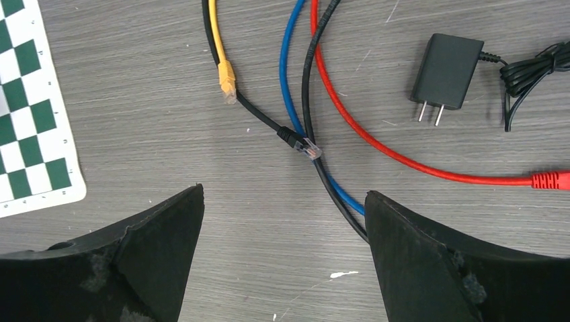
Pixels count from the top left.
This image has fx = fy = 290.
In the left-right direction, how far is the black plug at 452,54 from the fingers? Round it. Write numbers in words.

Twelve centimetres right

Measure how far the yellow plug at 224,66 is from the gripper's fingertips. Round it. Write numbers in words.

Seventeen centimetres

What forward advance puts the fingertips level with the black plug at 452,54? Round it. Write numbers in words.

Eleven centimetres

